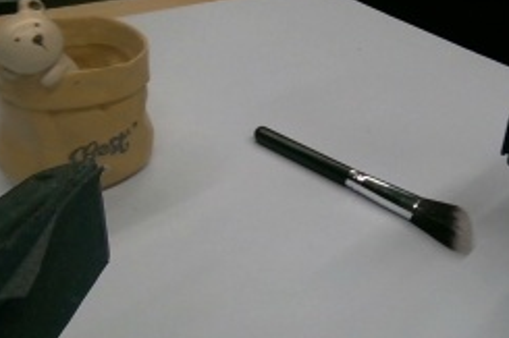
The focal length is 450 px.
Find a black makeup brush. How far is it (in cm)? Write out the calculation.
Pixel: (364, 185)
Opposite edges: (277, 130), (472, 237)
Apparent size = √((472 - 277)² + (237 - 130)²) = 222 px
Physical size ≈ 14.9 cm
Distance = focal length × physical size / apparent size = 450 × 14.9 / 222 = 30.2 cm
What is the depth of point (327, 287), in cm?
22.8
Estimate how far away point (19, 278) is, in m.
0.06
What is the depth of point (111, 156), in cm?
24.3
